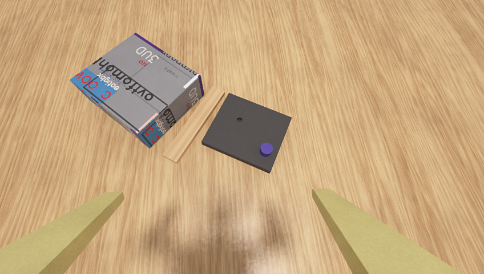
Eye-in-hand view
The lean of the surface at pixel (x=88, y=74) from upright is 90°.
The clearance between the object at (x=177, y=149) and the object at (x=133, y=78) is 0.005 m.
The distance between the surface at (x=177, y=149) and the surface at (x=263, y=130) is 0.100 m.
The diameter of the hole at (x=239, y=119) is 0.006 m.
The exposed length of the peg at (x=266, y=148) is 0.009 m.
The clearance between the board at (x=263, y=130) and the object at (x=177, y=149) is 0.006 m.
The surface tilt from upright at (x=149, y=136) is 0°.
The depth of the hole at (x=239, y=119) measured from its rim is 0.005 m.
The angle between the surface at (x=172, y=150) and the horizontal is 0°.
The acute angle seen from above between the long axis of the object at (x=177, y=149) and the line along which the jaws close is 61°.
